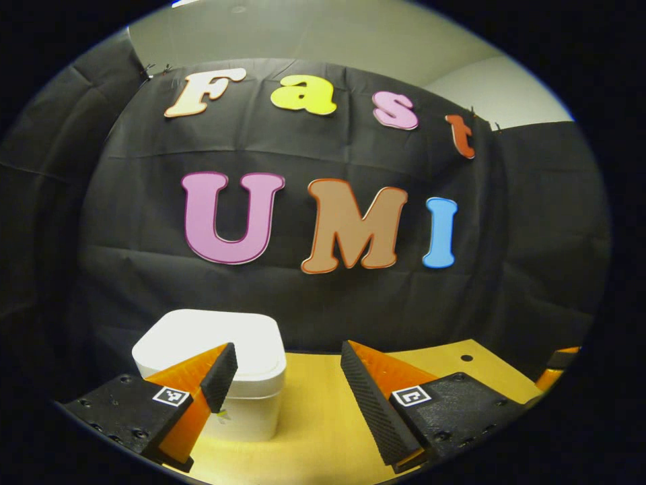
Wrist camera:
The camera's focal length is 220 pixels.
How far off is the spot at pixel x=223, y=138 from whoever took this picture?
~51.5 centimetres
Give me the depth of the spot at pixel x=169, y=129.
~47.2 centimetres
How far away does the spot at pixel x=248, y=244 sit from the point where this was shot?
~55.9 centimetres
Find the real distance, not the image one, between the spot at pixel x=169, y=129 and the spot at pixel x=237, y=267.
~57.9 centimetres
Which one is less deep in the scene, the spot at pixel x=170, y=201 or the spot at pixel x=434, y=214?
the spot at pixel x=170, y=201
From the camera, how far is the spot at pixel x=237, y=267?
~56.5 centimetres
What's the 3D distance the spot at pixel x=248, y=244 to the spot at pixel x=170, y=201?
~29.1 centimetres
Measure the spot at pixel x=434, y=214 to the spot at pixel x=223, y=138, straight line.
~72.4 centimetres
